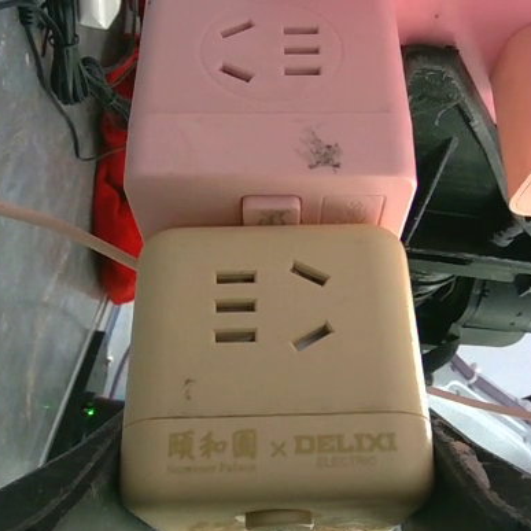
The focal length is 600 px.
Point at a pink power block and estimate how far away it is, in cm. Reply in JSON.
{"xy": [270, 143], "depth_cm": 12.3}
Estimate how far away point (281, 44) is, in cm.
13.7
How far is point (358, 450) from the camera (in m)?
0.101
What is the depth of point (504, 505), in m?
0.079
